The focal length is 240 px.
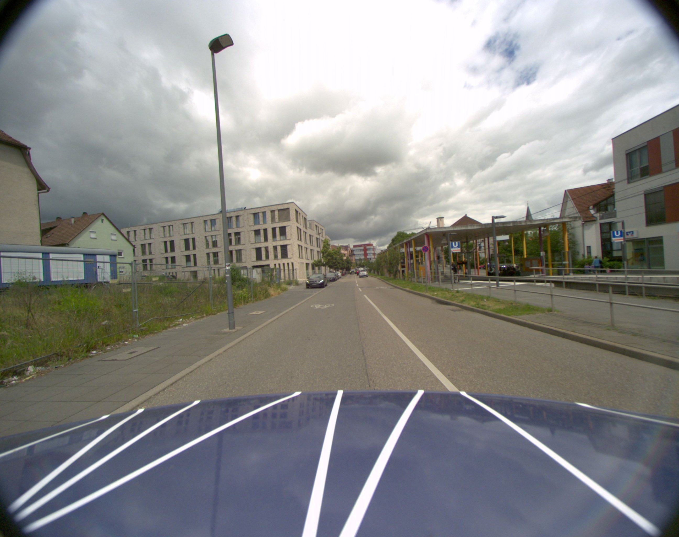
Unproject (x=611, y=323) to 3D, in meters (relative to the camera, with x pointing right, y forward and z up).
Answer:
(6.53, 5.75, -1.26)

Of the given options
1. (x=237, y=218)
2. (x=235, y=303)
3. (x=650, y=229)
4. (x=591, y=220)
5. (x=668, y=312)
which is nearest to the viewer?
(x=668, y=312)

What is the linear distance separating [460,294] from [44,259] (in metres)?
24.3

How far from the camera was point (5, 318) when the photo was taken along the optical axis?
623 centimetres

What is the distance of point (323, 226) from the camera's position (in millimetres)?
67813

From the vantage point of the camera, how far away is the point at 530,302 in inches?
357

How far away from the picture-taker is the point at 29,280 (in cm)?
1379

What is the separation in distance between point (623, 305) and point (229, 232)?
5063 cm

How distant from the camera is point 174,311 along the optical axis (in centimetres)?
853

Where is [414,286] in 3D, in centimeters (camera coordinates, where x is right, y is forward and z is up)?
(588, 1915, -126)

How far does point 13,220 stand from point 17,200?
4.27 feet

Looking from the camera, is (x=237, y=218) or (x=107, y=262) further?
(x=237, y=218)

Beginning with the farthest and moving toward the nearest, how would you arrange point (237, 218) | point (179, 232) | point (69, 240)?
1. point (179, 232)
2. point (237, 218)
3. point (69, 240)

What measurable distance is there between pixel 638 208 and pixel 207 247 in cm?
5975

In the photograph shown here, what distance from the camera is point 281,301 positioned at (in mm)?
14260

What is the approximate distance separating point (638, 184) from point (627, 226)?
3572 millimetres

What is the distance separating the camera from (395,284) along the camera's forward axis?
22144 mm

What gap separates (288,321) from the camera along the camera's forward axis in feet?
27.7

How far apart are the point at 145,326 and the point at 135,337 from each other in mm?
546

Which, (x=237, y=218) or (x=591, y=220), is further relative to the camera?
(x=237, y=218)

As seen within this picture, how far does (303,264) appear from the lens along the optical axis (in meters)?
46.8

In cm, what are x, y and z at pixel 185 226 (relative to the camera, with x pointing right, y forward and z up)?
(-3228, 4958, 929)

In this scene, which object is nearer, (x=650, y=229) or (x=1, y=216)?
(x=1, y=216)
